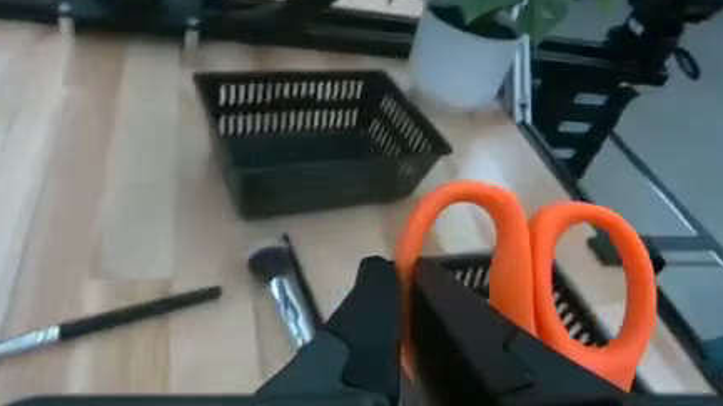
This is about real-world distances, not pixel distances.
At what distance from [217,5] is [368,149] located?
0.763 feet

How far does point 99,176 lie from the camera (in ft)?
1.160

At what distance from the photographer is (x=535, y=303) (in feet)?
0.355

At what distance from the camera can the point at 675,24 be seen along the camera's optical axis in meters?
0.646

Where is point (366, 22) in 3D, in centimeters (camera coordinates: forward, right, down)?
(59.2, 0.5, -19.9)

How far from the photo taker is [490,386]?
0.061 meters

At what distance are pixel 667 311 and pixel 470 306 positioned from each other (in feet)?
1.183

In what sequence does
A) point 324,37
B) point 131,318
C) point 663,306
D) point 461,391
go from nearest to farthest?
point 461,391 → point 131,318 → point 663,306 → point 324,37

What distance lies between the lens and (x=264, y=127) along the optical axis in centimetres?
41.7

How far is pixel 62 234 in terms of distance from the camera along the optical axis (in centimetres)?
31.2

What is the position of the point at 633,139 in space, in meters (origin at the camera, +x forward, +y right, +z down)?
(2.358, 1.191, -0.278)

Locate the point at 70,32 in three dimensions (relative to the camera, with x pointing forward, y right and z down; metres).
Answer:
(0.476, -0.260, -0.152)

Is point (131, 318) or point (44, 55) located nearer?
point (131, 318)

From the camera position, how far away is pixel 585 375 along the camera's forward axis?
2.48 inches

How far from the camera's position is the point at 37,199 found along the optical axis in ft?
1.073

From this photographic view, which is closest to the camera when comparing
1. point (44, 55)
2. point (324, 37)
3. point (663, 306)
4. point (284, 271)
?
point (284, 271)

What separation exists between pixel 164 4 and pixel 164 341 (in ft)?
1.175

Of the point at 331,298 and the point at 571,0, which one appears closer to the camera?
the point at 331,298

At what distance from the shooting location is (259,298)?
12.19 inches

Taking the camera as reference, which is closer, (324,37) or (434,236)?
(434,236)

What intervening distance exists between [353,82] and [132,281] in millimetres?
226

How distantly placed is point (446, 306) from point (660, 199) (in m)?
2.275

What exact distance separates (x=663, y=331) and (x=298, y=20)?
16.30 inches
